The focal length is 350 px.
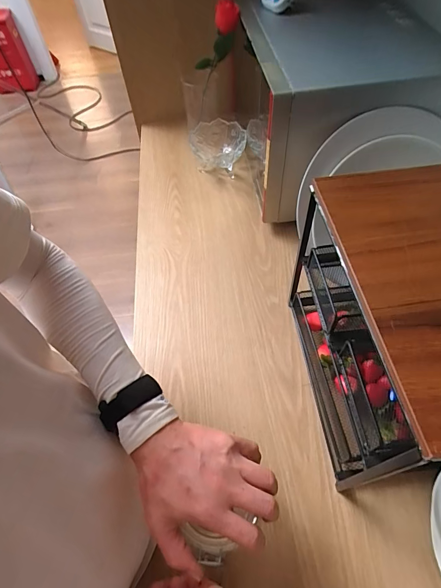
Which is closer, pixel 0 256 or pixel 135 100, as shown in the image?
pixel 0 256

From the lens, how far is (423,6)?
0.39m

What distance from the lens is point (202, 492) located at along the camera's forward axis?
313mm

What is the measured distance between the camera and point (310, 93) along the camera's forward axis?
0.48 m

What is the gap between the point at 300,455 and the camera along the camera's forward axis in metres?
0.48

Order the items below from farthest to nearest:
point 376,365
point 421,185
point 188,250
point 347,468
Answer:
point 188,250, point 376,365, point 347,468, point 421,185

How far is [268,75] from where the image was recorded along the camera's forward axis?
1.652 ft

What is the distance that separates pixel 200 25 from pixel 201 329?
54.1cm

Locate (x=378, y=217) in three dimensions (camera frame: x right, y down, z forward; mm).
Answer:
(166, -80, 363)

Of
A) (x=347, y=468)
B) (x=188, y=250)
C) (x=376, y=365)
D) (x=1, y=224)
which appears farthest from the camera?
(x=188, y=250)

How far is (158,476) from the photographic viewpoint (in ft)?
1.06

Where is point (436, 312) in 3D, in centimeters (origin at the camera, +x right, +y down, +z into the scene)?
(18.6, 1.6, 29.7)

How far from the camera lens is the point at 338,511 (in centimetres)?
44.4

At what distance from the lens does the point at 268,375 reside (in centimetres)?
54.9

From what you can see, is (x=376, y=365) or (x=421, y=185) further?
(x=376, y=365)

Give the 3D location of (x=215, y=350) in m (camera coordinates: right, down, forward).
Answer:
(-0.008, 0.094, 0.574)

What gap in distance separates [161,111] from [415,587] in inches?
39.32

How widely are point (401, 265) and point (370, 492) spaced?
312mm

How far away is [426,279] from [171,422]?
280 mm

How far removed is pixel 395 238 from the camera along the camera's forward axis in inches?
13.49

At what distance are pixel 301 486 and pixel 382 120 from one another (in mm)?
527

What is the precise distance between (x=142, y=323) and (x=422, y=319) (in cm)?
43.7

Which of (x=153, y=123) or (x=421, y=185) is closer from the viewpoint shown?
(x=421, y=185)
